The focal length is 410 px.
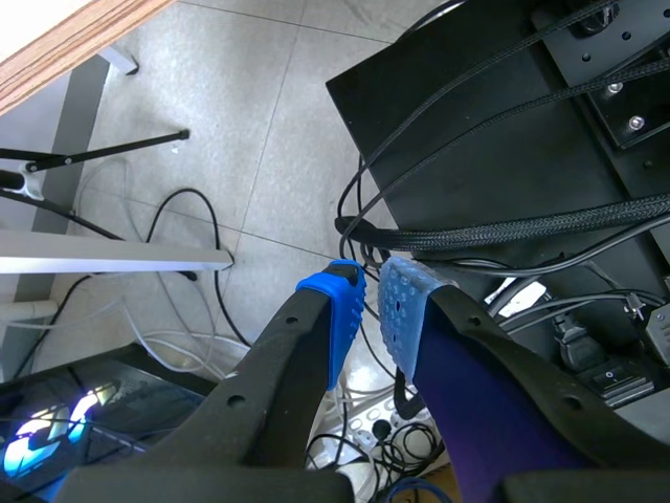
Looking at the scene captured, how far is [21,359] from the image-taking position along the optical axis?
1.04 metres

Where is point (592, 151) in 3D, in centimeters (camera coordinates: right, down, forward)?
(19.4, -8.3, 31.2)

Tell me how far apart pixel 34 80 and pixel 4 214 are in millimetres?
1012

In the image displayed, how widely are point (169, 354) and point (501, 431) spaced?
3.291 feet

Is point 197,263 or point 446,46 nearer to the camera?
point 446,46

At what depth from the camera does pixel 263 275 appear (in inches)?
36.27

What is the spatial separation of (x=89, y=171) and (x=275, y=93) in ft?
1.69

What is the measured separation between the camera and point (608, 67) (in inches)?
11.88

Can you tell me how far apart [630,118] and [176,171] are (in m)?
0.91

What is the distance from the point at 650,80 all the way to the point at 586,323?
18.3 cm

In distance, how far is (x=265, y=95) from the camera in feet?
3.05

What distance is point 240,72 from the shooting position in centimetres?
94.1

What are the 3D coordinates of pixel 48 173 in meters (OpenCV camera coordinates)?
(-0.684, -0.204, 0.962)

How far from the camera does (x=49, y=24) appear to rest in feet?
0.40

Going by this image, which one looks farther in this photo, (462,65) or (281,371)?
(462,65)

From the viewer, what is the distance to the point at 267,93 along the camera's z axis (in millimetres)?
928

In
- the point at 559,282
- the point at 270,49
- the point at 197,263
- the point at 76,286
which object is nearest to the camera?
the point at 559,282

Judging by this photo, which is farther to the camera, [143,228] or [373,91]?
[143,228]

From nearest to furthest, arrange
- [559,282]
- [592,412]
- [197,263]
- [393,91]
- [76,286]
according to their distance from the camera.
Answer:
[592,412] → [559,282] → [393,91] → [197,263] → [76,286]

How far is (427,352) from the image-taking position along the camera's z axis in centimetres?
10.0

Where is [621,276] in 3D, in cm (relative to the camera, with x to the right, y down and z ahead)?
(21.9, 1.3, 31.6)

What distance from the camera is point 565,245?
311 mm

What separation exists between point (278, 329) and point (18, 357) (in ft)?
4.14
